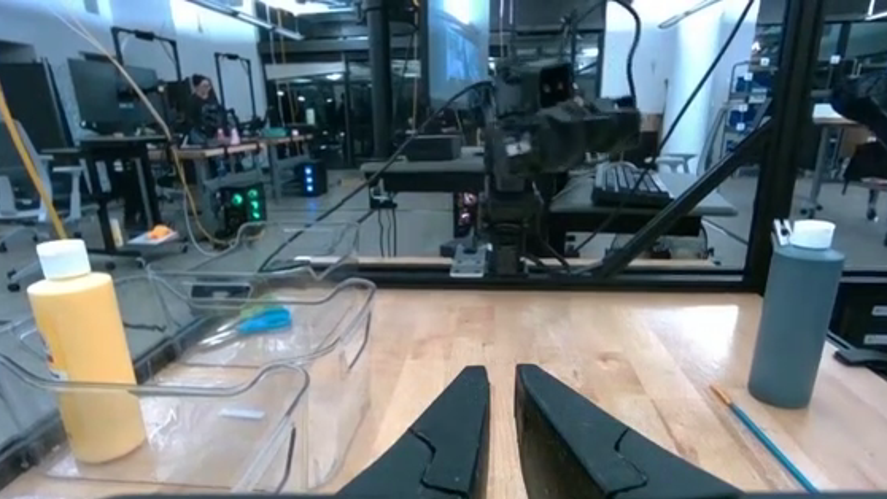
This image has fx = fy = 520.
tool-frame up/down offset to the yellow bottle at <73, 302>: 7 cm down.
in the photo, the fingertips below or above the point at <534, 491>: Above.
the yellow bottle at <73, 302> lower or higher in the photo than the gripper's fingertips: Higher.
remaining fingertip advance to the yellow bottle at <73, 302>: 24 cm.
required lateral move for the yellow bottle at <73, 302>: Left.
